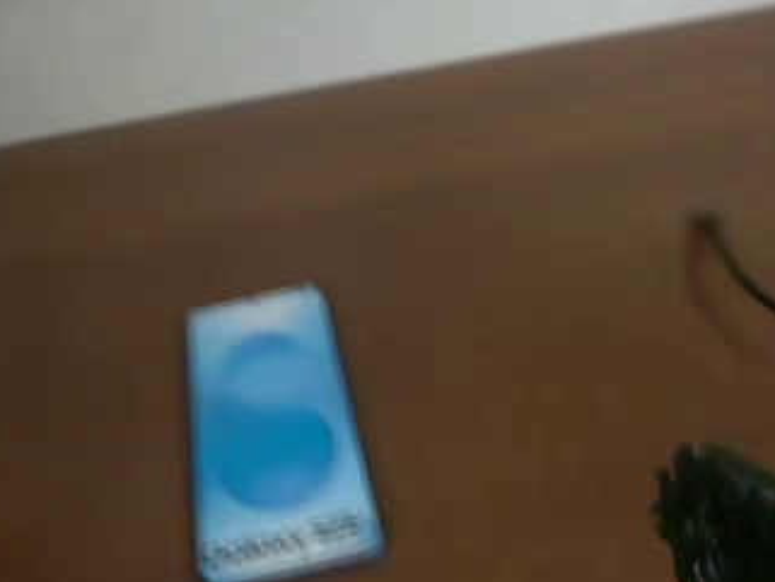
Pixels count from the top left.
**Question:** How far is the phone at pixel (288, 525) beyond where the jaws currently end, along the gripper axis? Give it in cm.
**Answer:** 16.1 centimetres

**Question:** alignment move for the phone at pixel (288, 525)? Give it in cm.
**Answer:** left by 1.3 centimetres, then down by 19.0 centimetres

